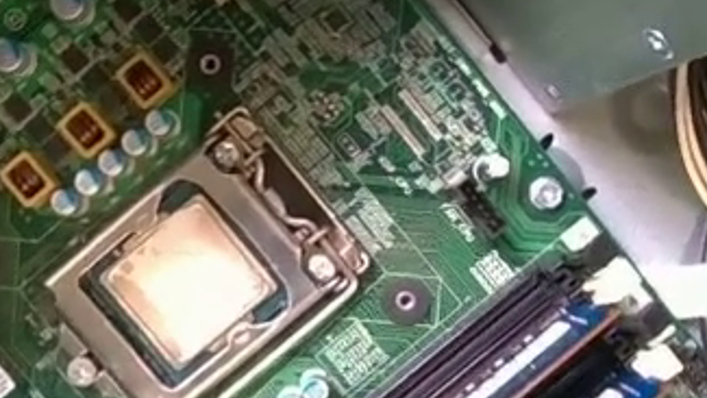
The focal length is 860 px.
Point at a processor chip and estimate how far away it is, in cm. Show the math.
Position in the image: (190, 279)
Opposite edges: (137, 325), (238, 239)
Size in the image = √((238 − 137)² + (325 − 239)²) = 133 px
Actual size ≈ 3.2 cm
Distance from the camera = focal length × actual size / size in the image = 860 × 3.2 / 133 = 20.7 cm
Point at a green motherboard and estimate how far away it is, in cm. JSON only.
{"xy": [233, 185], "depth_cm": 20.7}
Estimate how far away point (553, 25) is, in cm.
17.7
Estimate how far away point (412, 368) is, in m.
0.211
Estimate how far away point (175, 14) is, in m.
0.208
